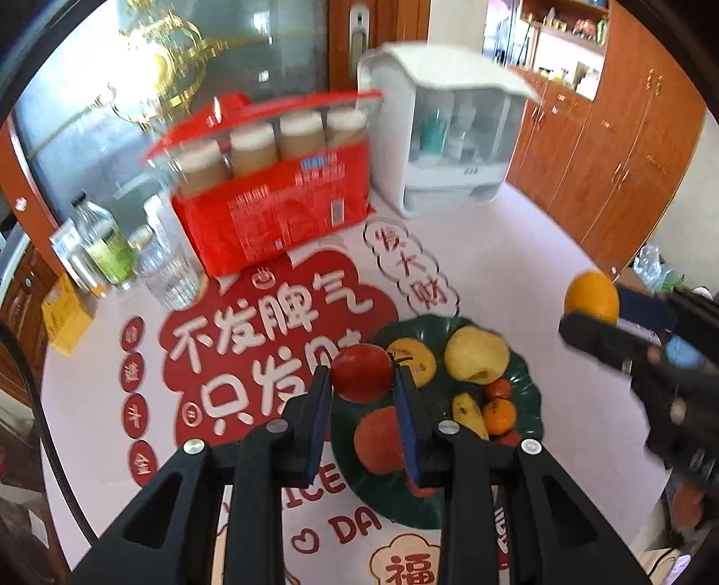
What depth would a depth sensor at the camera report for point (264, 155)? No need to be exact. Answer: 28 centimeters
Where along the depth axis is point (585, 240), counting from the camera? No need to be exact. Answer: 132 centimeters
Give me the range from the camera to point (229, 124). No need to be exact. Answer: 24 centimeters
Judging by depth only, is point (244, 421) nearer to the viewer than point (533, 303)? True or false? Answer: True
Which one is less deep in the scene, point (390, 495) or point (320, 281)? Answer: Point (390, 495)
